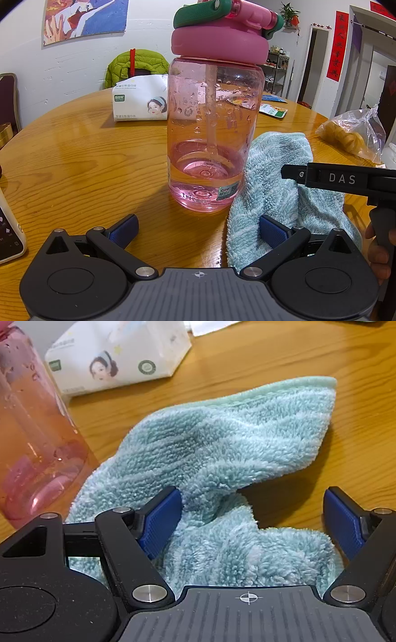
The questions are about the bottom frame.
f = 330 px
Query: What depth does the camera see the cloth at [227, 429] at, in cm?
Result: 14.5 cm
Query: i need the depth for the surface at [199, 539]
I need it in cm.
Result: 13.0 cm
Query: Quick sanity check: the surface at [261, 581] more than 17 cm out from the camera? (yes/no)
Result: no
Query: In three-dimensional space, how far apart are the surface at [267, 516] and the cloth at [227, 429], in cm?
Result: 5.6 cm
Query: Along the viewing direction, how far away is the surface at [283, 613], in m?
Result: 0.057 m
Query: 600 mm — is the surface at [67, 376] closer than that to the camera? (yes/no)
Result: yes
